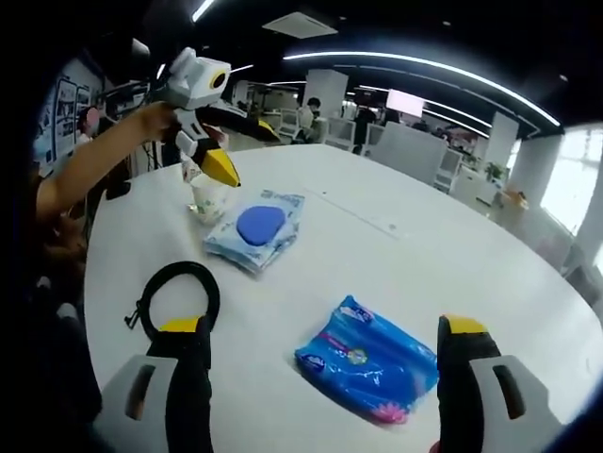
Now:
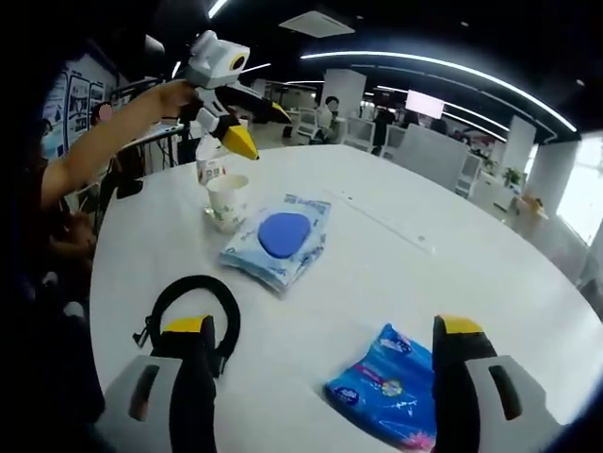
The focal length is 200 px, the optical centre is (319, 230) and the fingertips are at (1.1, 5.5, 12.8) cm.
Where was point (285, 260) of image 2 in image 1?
[261, 246]
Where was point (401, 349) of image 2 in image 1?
[363, 318]
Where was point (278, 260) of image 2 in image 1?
[254, 247]
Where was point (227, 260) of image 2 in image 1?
[209, 247]
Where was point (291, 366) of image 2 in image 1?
[265, 337]
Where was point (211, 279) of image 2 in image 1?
[195, 265]
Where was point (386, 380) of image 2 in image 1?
[351, 349]
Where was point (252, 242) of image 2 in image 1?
[231, 232]
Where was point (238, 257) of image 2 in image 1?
[219, 244]
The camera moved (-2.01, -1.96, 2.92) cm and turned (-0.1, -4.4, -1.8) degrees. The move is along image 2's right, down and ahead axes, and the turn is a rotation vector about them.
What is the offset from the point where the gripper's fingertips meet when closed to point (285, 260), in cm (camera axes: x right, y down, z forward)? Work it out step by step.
Same point in image 1: (261, 246)
Lens distortion: small
Corrected for the turn = (261, 246) rotated by (0.1, 4.4, 1.8) degrees = (277, 244)
Shift in y = 244 - 260 = -16 px
Pixels from centre = 244 - 230 = 14 px
Depth = (focal length * move down - pixels from centre * move ahead) / shift = (200 * (-1.96) - 14 * 2.92) / (-16) = (-392 - 40.88) / (-16) = -432.88 / (-16) = 27.1 cm
Right of the camera = (x - centre x) * depth / focal length = (285 - 319) * 27.1 / 200 = -4.6 cm
Down from the camera = (y - centre y) * depth / focal length = (260 - 230) * 27.1 / 200 = 4.1 cm
From the fingertips = (right, down, depth) - fingertips = (-4.6, 4.1, 27.1) - (1.1, 5.5, 12.8) = (-5.7, -1.4, 14.3) cm
Between the fingers? no
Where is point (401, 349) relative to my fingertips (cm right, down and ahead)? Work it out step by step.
Same point in image 1: (363, 318)
Lens distortion: too large to triangulate
Estimated depth ≈ 14.2 cm
Right of the camera ≈ 7.2 cm
Down from the camera ≈ 10.4 cm
From the fingertips = (right, down, depth) - fingertips = (7.2, 10.4, 14.2) - (1.1, 5.5, 12.8) = (6.1, 4.9, 1.4) cm
Between the fingers? no
